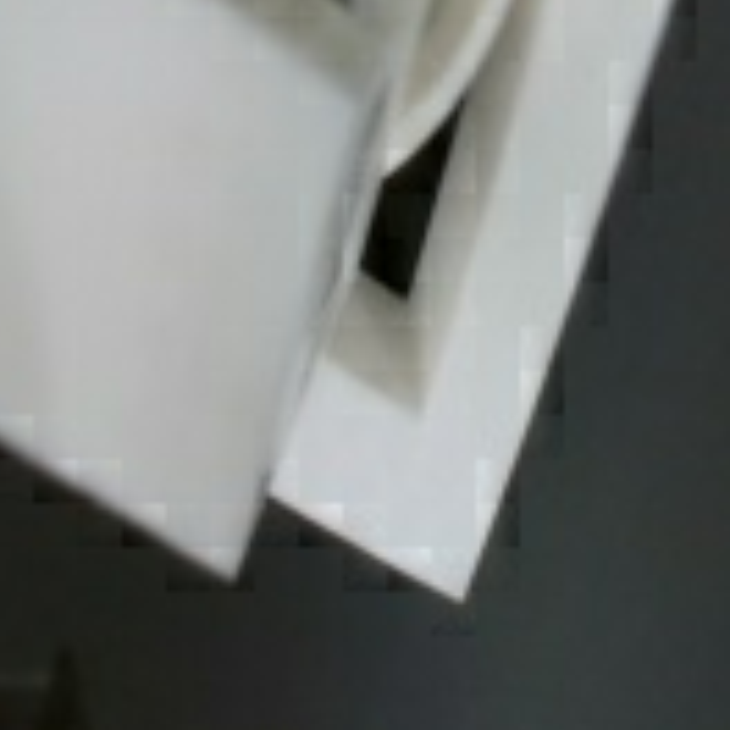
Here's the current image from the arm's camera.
Which object, the point at 417,434 or the point at 323,85, has more distance to the camera?
the point at 417,434

What's the depth to the point at 135,273?
about 4 in

Figure out whether the point at 174,677 or the point at 262,268 is nearer the camera.
the point at 262,268

How far is the point at 489,284 away from the point at 323,85?
about 3 in

I need to know which is nearer the camera, the point at 207,544 or the point at 489,284.
the point at 207,544

